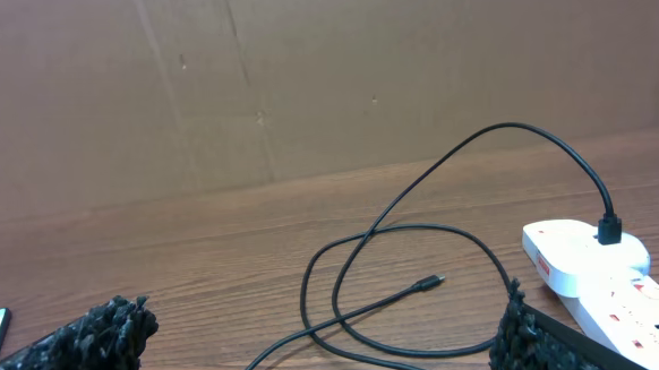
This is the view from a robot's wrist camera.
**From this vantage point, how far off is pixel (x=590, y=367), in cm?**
Pixel (x=590, y=367) sits about 6 cm away.

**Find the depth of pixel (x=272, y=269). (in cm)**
I'd say 43 cm.

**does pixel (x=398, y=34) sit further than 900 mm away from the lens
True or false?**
false

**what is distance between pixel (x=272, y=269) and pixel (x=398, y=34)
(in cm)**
Straight line: 38 cm.

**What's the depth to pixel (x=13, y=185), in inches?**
Estimated at 28 in.

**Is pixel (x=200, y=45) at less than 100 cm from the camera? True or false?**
true

